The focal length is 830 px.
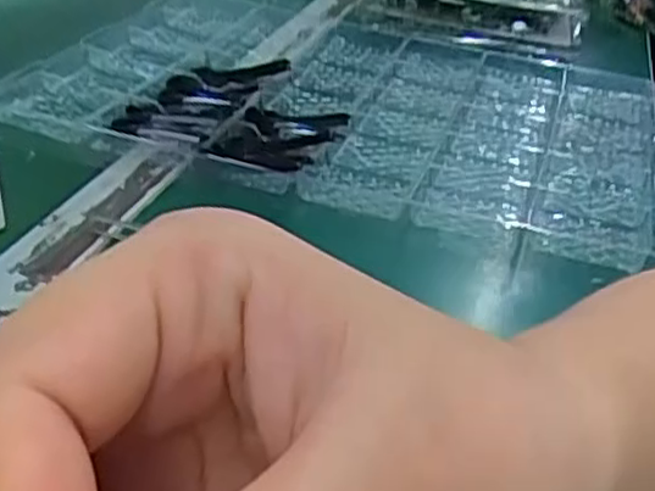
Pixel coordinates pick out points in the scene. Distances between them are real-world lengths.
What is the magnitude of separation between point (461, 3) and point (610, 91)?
0.171 metres

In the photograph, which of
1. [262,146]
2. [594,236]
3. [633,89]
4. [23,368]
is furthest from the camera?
[633,89]

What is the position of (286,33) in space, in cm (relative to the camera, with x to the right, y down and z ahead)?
(-3.6, -18.4, 72.2)

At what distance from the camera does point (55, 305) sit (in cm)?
11.3

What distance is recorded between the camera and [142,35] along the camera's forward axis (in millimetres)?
676

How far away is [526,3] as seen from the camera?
763mm

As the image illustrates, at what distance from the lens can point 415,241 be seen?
475mm

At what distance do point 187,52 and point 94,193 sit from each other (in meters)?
0.224

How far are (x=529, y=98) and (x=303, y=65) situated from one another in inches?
7.36

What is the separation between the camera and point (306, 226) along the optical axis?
1.623 feet

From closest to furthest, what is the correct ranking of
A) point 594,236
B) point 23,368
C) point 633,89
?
point 23,368 → point 594,236 → point 633,89

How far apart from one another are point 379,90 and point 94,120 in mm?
214

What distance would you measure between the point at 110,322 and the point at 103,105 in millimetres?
491

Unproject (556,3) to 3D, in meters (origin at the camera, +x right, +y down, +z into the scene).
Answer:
(0.212, -0.224, 0.760)

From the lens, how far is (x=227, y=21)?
0.734 meters

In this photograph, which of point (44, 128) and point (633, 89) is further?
point (633, 89)

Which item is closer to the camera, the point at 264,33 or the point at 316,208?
the point at 316,208

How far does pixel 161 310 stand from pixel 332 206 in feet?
1.258

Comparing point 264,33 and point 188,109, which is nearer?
point 188,109

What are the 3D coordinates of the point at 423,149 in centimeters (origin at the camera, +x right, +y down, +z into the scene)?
(6.7, -6.7, 57.4)

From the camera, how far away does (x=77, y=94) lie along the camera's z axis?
58.2 cm

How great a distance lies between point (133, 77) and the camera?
62.0 centimetres

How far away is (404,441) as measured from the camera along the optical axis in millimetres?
109
